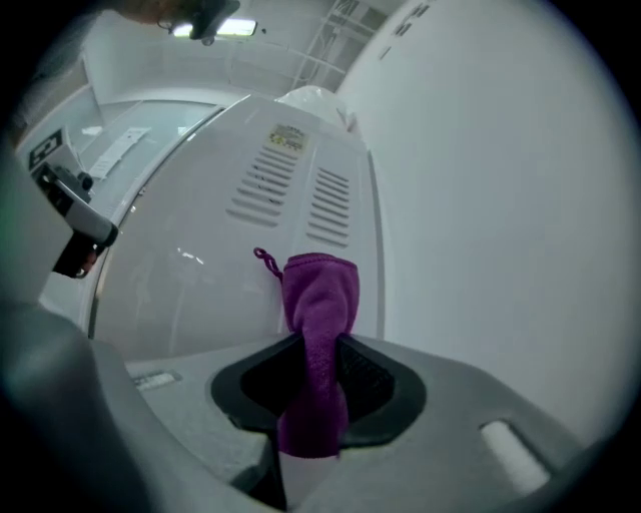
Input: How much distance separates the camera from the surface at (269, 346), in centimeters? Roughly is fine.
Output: 8 centimeters
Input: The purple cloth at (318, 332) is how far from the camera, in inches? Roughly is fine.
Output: 4 inches
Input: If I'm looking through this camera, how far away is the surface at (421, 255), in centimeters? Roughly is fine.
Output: 15 centimeters
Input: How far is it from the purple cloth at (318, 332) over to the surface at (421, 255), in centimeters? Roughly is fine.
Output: 14 centimeters
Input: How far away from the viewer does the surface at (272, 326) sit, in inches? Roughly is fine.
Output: 5 inches
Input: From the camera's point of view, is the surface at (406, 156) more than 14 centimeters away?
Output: Yep
